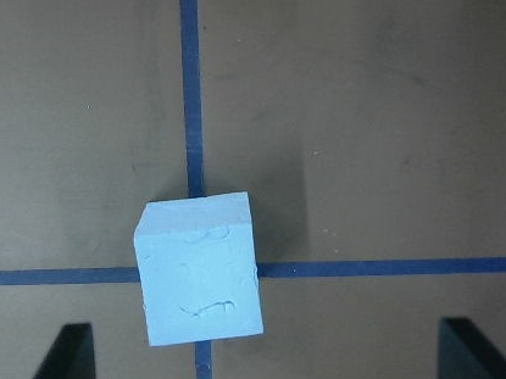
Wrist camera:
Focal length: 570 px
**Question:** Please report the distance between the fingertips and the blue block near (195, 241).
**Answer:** 4.9 inches

